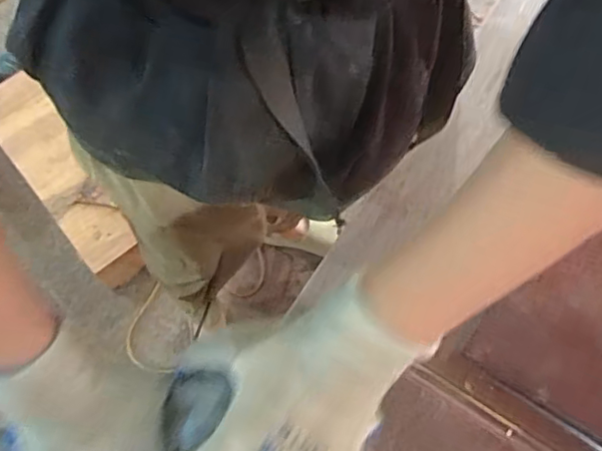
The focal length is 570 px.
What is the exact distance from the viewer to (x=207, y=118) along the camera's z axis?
0.39 m

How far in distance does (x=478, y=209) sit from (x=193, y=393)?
188mm

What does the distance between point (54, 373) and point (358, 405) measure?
161mm

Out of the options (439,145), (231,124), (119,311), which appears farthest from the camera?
(119,311)

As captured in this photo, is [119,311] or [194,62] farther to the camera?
[119,311]

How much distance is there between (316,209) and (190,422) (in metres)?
0.27

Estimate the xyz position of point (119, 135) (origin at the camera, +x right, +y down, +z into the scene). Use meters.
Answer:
(-0.138, -0.069, 0.423)

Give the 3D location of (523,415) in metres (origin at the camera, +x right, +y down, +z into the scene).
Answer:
(0.178, 0.154, 0.476)

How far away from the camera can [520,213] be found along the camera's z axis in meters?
0.25

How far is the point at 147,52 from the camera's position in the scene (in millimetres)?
358

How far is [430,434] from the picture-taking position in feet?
1.52

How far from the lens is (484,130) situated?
56.8 centimetres

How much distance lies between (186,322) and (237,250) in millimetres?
404

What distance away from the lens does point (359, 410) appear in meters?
0.30

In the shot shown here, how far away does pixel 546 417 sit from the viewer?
47.8 centimetres

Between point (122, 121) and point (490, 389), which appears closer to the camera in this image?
point (122, 121)

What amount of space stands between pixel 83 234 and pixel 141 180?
0.73 m

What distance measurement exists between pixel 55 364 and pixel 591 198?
0.845ft

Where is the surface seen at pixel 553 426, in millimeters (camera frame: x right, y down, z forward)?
(200, 162, 476)

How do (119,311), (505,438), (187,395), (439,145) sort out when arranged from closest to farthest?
(187,395) → (505,438) → (439,145) → (119,311)

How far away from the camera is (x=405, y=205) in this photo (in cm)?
53.3

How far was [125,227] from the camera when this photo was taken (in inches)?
45.60

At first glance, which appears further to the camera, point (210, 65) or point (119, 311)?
point (119, 311)
